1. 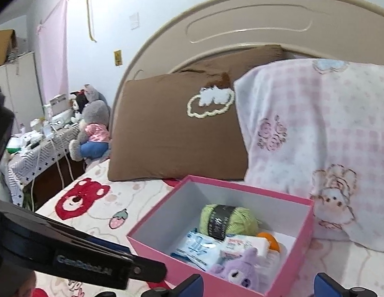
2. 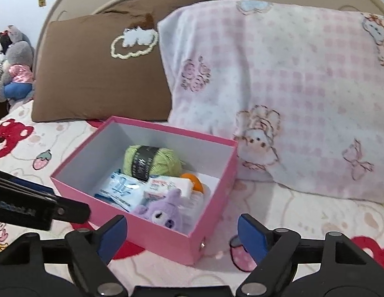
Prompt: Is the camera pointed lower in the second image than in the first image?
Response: yes

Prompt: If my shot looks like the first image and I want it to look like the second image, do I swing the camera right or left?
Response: right

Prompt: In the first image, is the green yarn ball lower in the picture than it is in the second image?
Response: yes

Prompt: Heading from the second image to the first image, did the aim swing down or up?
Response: up

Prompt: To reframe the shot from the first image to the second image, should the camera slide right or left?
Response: right

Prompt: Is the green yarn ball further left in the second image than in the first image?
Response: yes

